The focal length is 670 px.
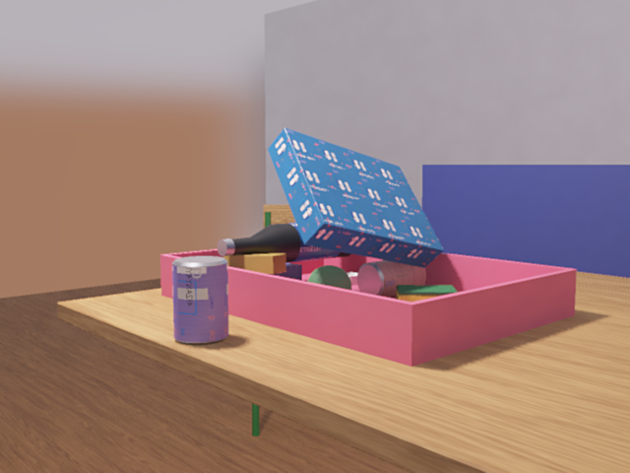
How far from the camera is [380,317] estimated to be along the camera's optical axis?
2.699 feet

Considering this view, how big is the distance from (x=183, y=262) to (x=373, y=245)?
34.5cm

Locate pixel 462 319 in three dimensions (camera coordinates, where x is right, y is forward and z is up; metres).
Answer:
(0.189, 0.850, -0.107)

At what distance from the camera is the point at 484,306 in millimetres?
882

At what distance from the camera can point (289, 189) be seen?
1085 millimetres

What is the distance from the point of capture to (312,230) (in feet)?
3.362

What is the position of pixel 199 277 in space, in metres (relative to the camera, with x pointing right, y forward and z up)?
(-0.151, 0.881, -0.053)

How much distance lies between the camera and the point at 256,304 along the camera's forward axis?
1017 mm

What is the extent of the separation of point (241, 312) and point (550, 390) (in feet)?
1.661

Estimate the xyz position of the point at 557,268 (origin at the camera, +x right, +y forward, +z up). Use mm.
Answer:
(390, 1058, -51)

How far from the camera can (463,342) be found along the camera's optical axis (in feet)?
2.807

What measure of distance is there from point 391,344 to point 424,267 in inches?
16.76

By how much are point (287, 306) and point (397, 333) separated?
209 millimetres

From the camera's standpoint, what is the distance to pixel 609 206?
142.7 cm

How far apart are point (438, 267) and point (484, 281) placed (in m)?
0.104

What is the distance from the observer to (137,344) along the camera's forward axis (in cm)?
96.2

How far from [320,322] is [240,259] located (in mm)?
345

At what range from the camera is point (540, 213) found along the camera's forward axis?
1.553 metres
